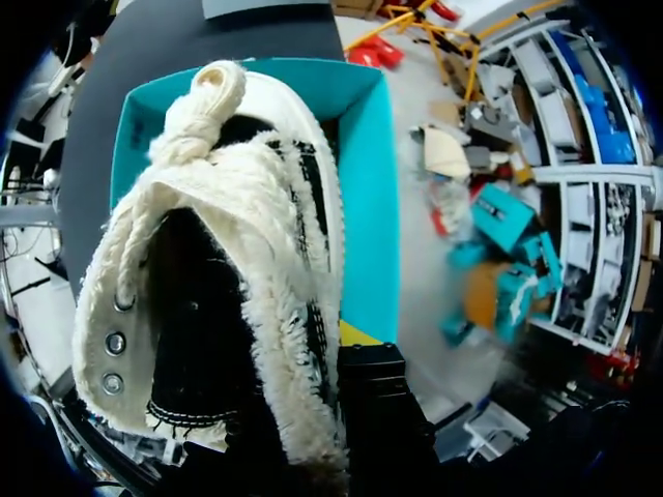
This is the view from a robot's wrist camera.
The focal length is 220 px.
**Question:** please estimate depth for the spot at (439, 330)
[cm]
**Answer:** 140.0 cm

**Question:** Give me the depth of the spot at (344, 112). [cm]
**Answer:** 27.5 cm

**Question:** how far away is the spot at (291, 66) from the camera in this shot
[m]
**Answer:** 0.165 m

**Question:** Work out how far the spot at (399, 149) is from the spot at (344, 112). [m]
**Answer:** 1.043 m

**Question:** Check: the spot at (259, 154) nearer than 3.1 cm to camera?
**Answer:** no

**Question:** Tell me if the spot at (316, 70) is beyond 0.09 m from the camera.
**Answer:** yes

